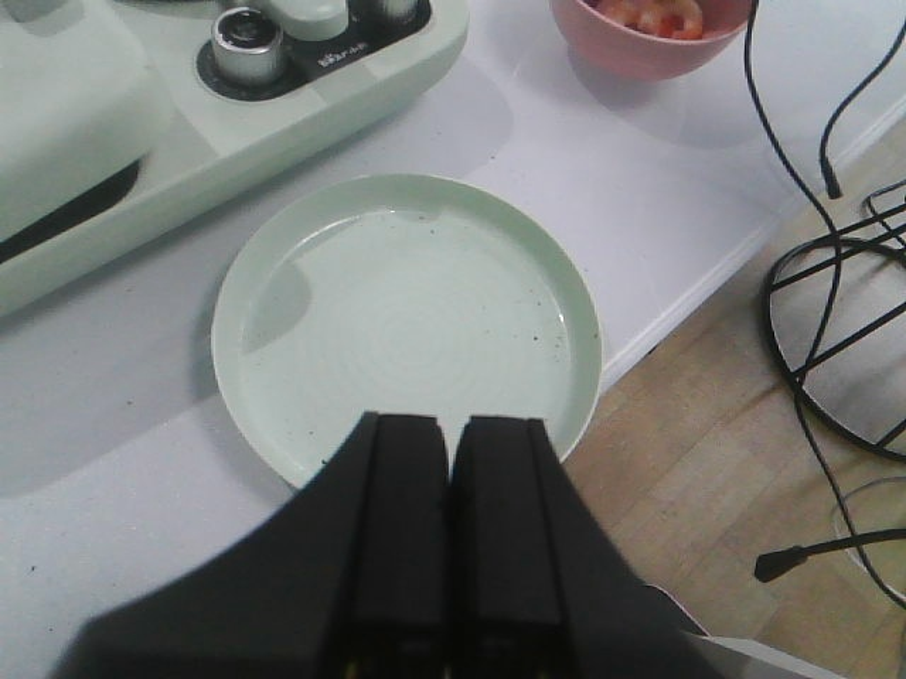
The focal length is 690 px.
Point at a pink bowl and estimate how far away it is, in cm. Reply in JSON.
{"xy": [627, 53], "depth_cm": 41.8}
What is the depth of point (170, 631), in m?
0.063
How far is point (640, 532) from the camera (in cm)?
111.1
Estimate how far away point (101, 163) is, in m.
0.273
